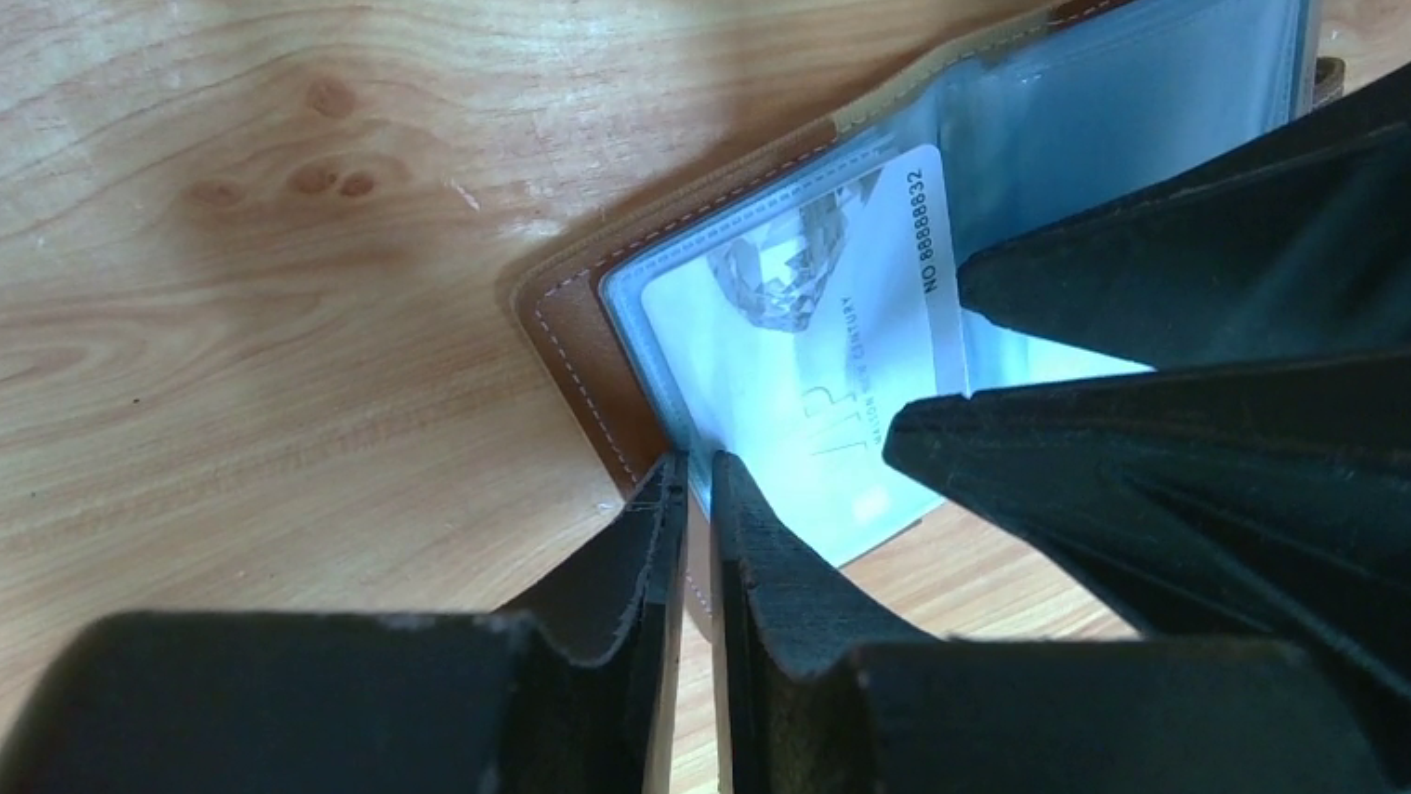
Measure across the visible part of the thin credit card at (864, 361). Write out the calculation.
True size ≈ 5.5 cm
Opposite edges: (693, 432), (960, 322)
Apparent size = √((960 − 693)² + (432 − 322)²) = 289 px
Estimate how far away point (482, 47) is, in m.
0.105
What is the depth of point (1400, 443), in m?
0.078
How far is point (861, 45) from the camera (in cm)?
13.0
